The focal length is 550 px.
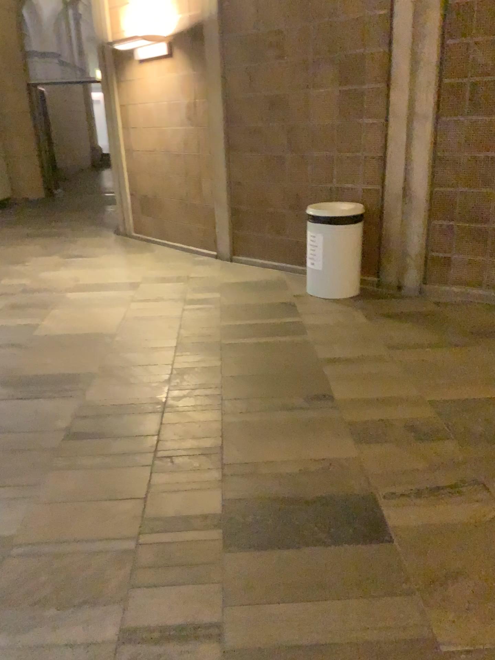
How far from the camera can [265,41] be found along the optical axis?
4770 millimetres

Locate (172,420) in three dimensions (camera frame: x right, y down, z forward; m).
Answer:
(-0.37, 0.49, 2.73)

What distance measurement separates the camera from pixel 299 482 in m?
2.24

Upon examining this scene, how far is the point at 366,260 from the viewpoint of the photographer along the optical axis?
15.6 ft

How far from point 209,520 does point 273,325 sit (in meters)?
2.06

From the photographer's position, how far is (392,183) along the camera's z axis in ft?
14.3

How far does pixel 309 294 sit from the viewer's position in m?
4.54

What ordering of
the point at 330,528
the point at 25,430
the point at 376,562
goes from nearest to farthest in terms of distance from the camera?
the point at 376,562
the point at 330,528
the point at 25,430

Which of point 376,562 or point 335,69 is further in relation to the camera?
point 335,69

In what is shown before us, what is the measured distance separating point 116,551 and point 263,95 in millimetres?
4228

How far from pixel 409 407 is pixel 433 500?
2.43 ft

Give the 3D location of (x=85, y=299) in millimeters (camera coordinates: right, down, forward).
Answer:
(-1360, -200, 4613)

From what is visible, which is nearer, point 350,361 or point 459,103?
point 350,361

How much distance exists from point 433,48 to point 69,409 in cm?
344

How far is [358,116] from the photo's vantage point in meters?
4.40

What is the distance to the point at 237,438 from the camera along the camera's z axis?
101 inches

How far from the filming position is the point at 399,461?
92.4 inches

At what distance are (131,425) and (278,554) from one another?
3.64 ft

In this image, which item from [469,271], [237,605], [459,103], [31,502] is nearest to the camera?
[237,605]

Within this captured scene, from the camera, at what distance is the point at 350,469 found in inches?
91.0

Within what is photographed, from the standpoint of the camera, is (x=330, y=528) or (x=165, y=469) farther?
(x=165, y=469)

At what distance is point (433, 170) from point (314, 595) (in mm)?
3408

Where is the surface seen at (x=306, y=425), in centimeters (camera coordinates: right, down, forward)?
(29, 50, 265)
